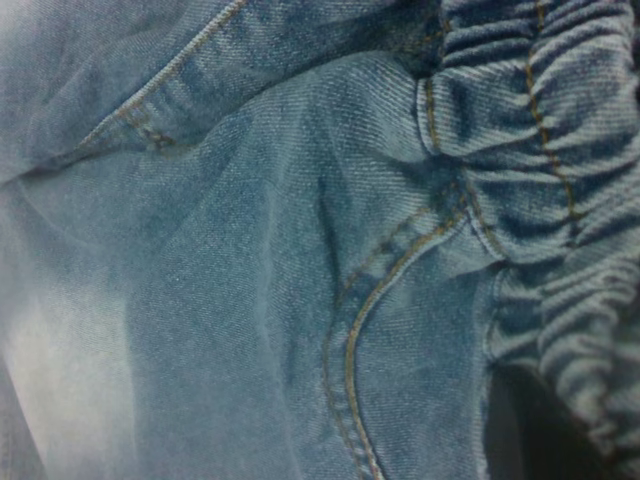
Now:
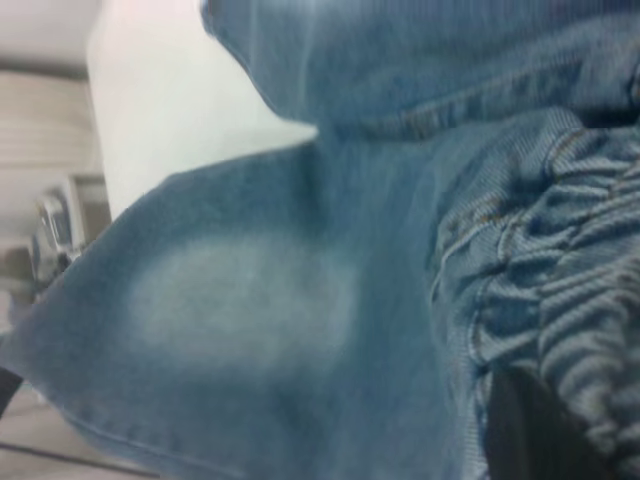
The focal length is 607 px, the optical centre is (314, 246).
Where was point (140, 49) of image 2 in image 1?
out of view
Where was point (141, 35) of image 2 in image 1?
out of view
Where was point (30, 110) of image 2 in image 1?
out of view
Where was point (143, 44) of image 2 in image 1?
out of view
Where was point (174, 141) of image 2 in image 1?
out of view
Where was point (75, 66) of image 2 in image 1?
out of view
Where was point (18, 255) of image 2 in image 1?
out of view
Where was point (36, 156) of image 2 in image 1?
out of view
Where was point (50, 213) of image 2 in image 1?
out of view
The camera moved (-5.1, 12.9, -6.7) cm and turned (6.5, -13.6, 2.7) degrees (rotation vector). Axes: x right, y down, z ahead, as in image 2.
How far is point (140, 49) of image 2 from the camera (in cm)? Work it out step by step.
In image 1: out of view, so can't triangulate
Estimated depth ≈ 72.0 cm
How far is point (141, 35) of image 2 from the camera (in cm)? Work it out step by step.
In image 1: out of view, so can't triangulate
Estimated depth ≈ 71.0 cm
